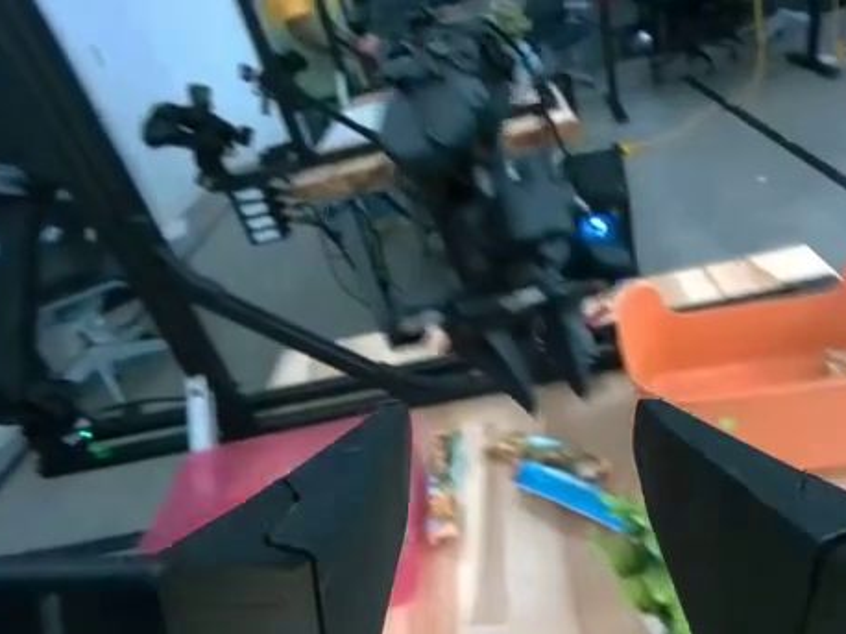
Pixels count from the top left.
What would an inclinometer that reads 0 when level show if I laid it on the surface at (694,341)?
80°
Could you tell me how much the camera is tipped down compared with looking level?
31°
